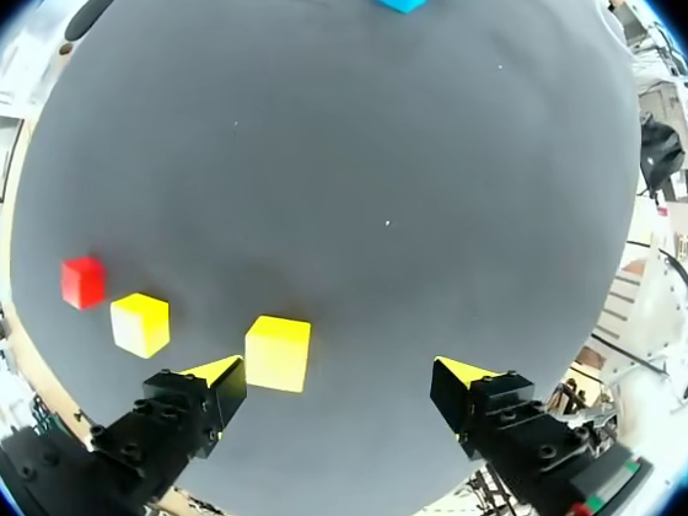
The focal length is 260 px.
1. How far is the spot at (x=417, y=342) from me, looking through this camera?
0.150 m.
2. Find the depth of the spot at (x=412, y=240).
0.141 m.
3. Find the distance between the spot at (x=381, y=339) and the camera.
0.149 m.
